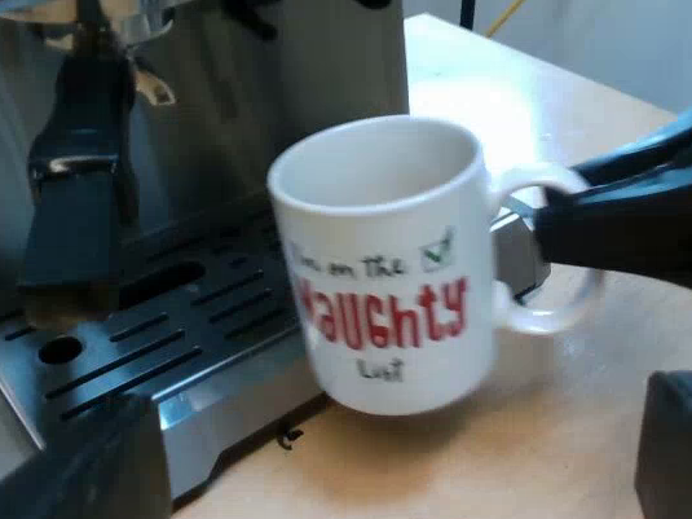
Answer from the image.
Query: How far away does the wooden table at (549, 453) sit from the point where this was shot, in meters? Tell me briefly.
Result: The range from the camera to the wooden table at (549, 453) is 0.384 m.
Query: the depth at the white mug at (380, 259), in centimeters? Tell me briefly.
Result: The distance from the camera to the white mug at (380, 259) is 26.4 cm.
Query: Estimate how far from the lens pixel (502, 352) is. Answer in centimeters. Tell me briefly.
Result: Pixel (502, 352) lies at roughly 44.2 cm from the camera.
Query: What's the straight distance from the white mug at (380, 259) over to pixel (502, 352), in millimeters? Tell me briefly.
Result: The real-world distance between the white mug at (380, 259) and pixel (502, 352) is approximately 202 mm.
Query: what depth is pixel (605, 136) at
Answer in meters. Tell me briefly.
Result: Looking through the camera, pixel (605, 136) is about 0.652 m away.
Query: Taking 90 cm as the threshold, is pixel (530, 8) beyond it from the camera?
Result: Yes
